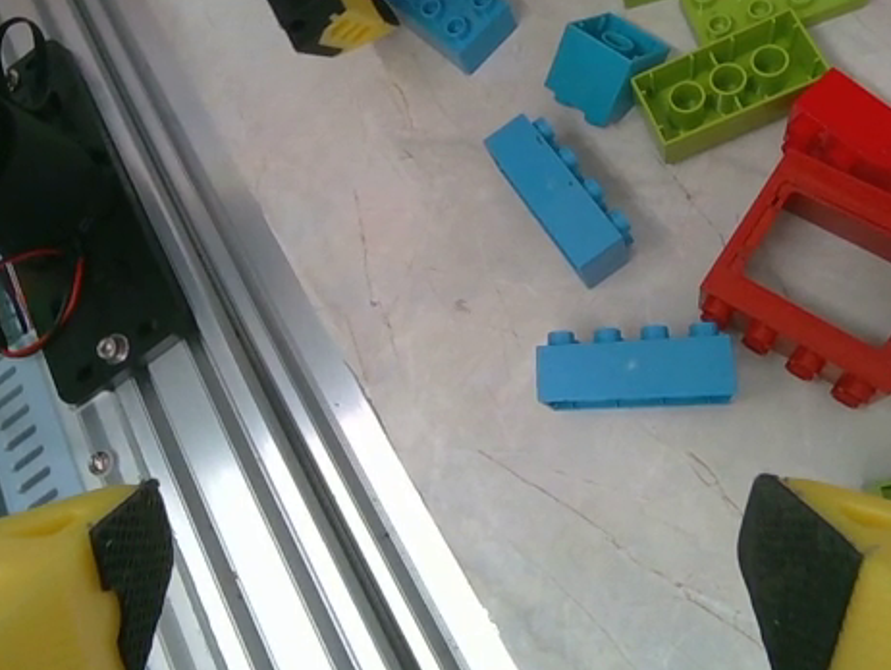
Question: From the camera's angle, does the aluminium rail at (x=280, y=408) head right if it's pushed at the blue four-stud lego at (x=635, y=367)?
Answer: yes

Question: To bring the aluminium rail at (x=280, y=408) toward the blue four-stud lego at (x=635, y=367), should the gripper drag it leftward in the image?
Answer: no

